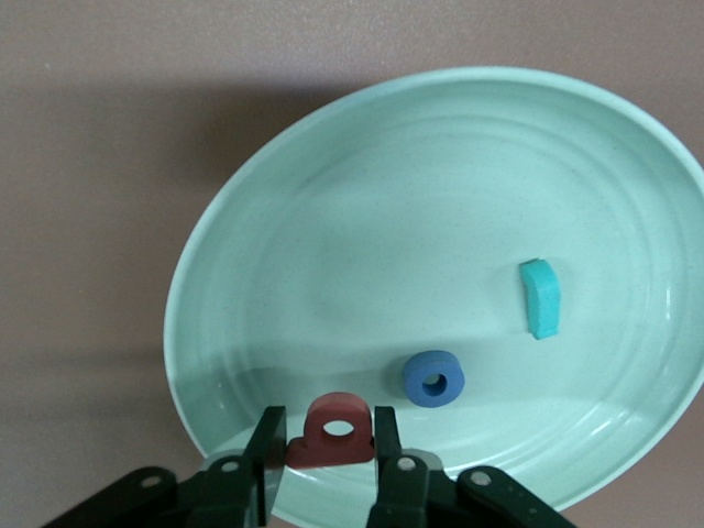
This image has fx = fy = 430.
What is the depth value of the spot at pixel (436, 462)? In metres, please. Answer: Close to 0.136 m.
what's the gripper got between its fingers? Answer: a red piece with a hole in it
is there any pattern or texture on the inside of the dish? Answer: yeah, it has faint circular ridges running around it.
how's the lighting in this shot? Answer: a bit dim, with soft shadows
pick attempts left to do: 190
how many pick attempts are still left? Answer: there are 190 pick attempts left.
